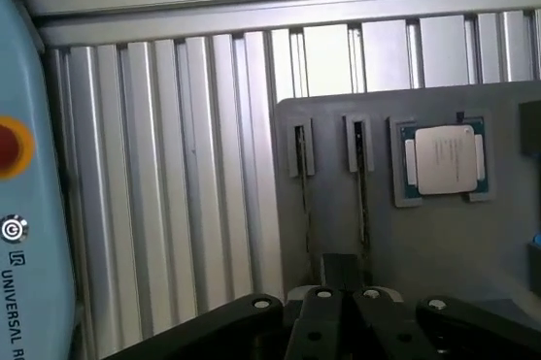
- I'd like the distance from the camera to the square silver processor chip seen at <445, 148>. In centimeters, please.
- 23.8 centimeters
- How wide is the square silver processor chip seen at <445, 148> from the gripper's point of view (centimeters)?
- 3.9 centimeters
